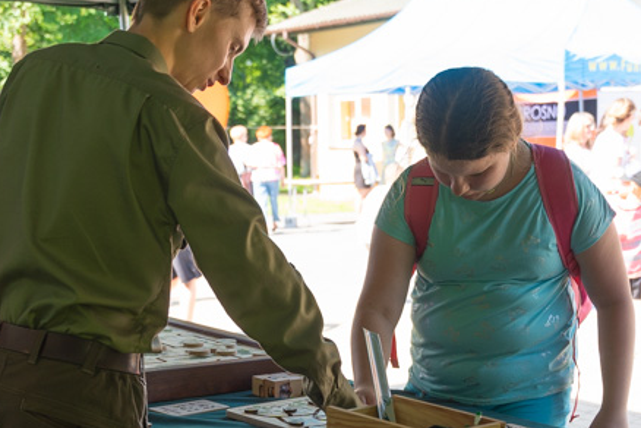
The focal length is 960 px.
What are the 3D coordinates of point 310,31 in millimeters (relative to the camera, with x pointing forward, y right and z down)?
(21170, -235, -3950)

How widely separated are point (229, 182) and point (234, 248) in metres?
0.10

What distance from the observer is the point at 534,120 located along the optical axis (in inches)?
509

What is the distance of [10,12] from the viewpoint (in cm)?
2272

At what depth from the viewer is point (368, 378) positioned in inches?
79.9

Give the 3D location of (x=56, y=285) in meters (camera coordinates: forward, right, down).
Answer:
(1.45, -0.41, 0.11)

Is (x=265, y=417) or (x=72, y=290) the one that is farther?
(x=265, y=417)

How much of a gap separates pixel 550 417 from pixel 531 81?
25.0 feet

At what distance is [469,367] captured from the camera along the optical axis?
6.65 feet

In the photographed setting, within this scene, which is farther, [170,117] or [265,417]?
[265,417]

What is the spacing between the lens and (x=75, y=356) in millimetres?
1438

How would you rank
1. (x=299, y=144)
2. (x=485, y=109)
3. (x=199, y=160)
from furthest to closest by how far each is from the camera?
(x=299, y=144) → (x=485, y=109) → (x=199, y=160)

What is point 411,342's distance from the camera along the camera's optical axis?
2229 millimetres

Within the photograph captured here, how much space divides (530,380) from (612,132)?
20.5 feet

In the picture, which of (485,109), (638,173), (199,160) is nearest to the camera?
(199,160)

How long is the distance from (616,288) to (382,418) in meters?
0.87

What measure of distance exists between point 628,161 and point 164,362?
6403mm

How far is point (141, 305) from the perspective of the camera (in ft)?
4.85

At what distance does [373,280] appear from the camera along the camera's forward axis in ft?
7.13

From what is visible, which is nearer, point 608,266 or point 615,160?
point 608,266

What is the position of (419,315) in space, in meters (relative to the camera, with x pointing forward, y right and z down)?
(2.13, 0.21, 0.22)

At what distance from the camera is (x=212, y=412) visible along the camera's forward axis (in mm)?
1978

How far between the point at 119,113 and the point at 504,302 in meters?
0.95
